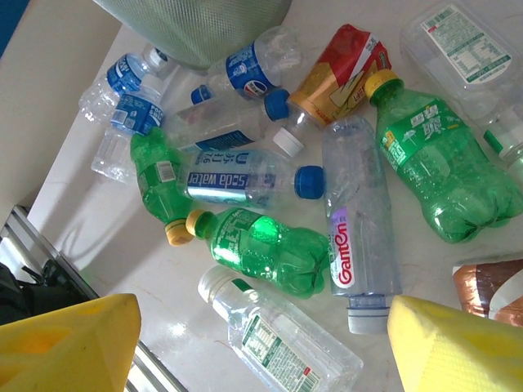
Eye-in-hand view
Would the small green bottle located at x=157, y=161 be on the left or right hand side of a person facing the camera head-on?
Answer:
right
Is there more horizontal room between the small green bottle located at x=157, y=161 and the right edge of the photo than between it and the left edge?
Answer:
yes
